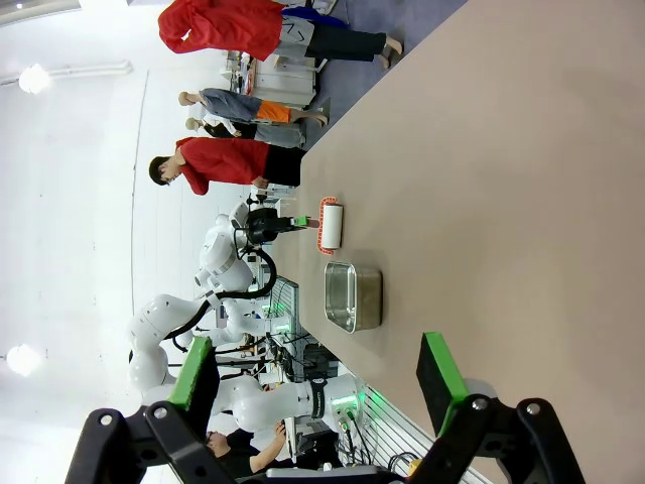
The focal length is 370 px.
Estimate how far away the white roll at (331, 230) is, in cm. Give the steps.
Actual size ≈ 10.3 cm
Edges: (330, 248), (333, 205)
Size in pixels = √((333 - 330)² + (248 - 205)²) = 43 px
Distance from the camera = focal length × actual size / size in pixels = 370 × 10.3 / 43 = 88.6 cm
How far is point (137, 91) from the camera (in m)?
4.119
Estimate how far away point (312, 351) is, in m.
2.283
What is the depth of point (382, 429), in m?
0.934
